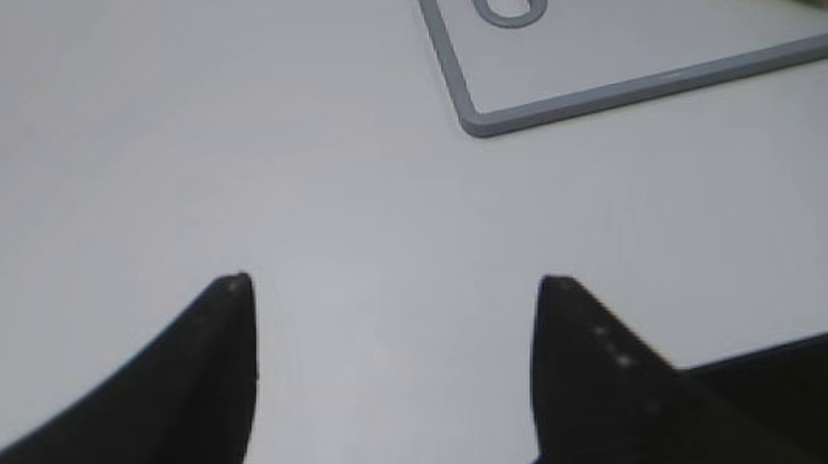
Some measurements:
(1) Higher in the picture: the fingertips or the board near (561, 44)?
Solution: In the picture, the board near (561, 44) appears higher than the fingertips.
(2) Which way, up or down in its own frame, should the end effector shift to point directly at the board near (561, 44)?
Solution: It's down.
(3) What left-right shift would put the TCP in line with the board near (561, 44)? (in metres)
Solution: 0.093 metres to the right, roughly.
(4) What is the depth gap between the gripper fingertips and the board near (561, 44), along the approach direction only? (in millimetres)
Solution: 295 millimetres forward.
